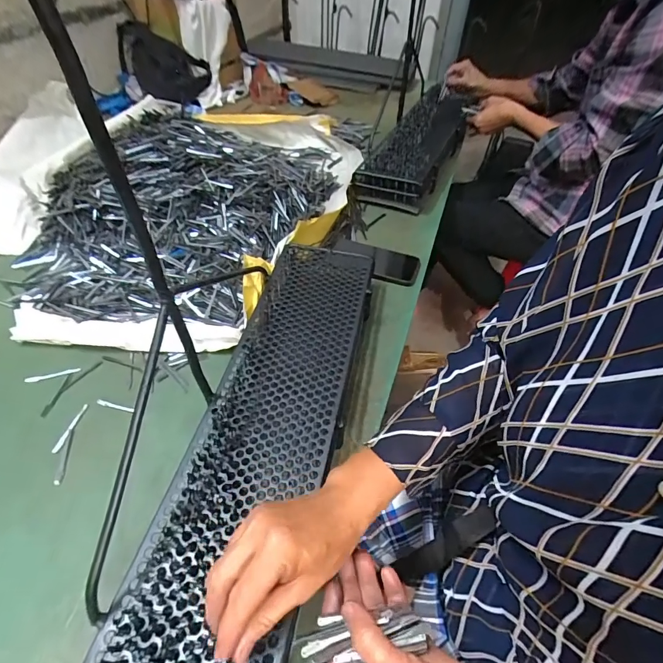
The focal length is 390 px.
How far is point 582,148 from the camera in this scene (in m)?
0.768

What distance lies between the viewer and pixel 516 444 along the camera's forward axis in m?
0.305

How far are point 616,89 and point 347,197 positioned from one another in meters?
0.528

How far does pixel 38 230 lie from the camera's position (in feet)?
2.453

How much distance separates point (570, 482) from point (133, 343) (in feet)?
1.806

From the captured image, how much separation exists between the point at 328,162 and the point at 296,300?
23.09 inches

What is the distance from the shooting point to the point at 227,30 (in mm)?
1203

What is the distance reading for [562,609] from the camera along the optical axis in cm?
23.5

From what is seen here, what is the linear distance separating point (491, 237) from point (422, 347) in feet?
2.092

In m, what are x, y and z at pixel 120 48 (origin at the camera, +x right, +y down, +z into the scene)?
(-0.665, -0.894, 1.227)

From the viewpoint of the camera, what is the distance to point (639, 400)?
0.219 m

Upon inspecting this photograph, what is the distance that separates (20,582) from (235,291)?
16.52 inches

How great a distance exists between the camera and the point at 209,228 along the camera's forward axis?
0.722 m

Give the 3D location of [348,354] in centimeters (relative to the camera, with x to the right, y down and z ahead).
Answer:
(2.1, 2.9, 48.2)

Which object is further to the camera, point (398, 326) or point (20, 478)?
point (398, 326)

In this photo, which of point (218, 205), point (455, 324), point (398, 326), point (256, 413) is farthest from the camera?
point (455, 324)

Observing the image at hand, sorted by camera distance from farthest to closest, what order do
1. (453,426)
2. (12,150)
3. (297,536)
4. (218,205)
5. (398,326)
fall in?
(12,150) > (218,205) > (398,326) > (453,426) > (297,536)

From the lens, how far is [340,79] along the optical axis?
1374mm

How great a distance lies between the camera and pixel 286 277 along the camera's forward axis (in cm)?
57.8

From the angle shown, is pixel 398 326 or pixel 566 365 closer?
pixel 566 365

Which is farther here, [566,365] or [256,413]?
[256,413]

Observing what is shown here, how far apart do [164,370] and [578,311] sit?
49.5 centimetres

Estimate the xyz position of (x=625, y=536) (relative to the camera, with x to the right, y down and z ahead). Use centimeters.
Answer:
(15.3, 10.7, 20.0)
